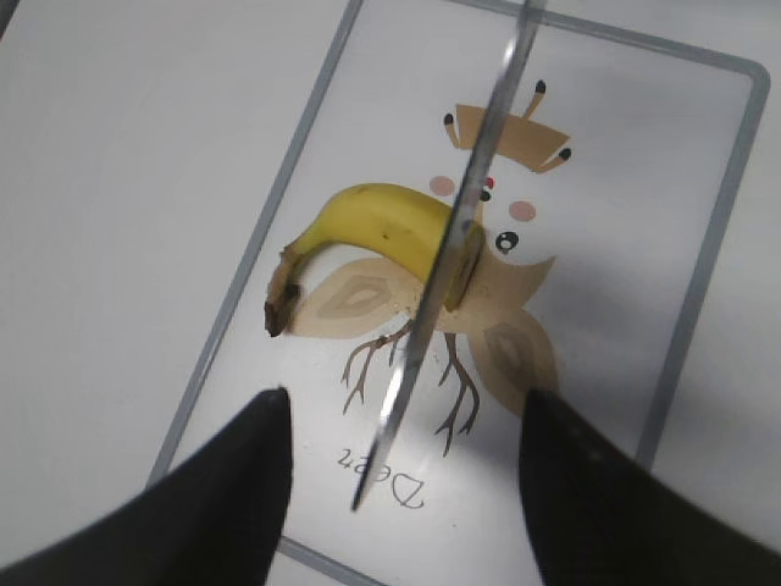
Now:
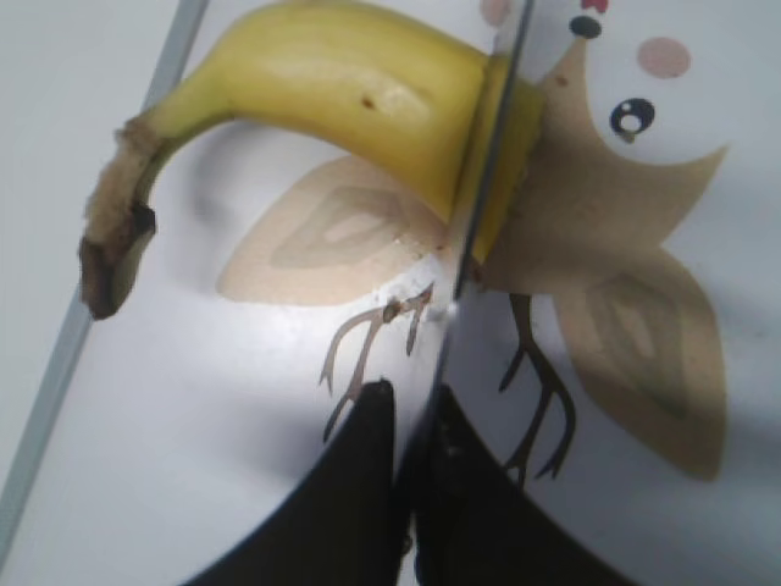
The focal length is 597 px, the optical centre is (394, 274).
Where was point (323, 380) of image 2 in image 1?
[344, 379]
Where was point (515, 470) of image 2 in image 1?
[446, 429]
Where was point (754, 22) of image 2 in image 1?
[568, 194]
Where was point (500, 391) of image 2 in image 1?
[439, 385]
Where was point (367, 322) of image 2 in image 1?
[368, 348]
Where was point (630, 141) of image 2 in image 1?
[505, 253]
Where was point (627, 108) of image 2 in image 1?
[504, 236]
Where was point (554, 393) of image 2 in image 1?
[467, 386]
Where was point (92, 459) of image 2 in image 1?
[215, 424]
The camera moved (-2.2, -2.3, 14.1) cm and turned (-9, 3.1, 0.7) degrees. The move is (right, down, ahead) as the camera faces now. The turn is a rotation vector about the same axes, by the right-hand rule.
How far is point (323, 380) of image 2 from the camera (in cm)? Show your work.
Same point in image 1: (344, 379)
Lens distortion: small
Corrected for the turn = (344, 379) rotated by (9, -3.1, -0.7) degrees = (313, 285)
Parallax in y = 285 - 380 = -95 px
Pixels from centre = 285 - 274 = 11 px
Depth = (focal length × move down - pixels from centre × move ahead) / parallax = (597 × (-2.3) - 11 × 14.1) / (-95) = (-1373.1 - 155.1) / (-95) = -1528.2 / (-95) = 16.1 cm
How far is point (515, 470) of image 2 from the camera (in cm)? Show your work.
Same point in image 1: (446, 429)
Lens distortion: small
Corrected for the turn = (446, 429) rotated by (9, -3.1, -0.7) degrees = (414, 331)
Parallax in y = 331 - 470 = -139 px
Pixels from centre = 331 - 274 = 57 px
Depth = (focal length × move down - pixels from centre × move ahead) / parallax = (597 × (-2.3) - 57 × 14.1) / (-139) = (-1373.1 - 803.7) / (-139) = -2176.8 / (-139) = 15.7 cm
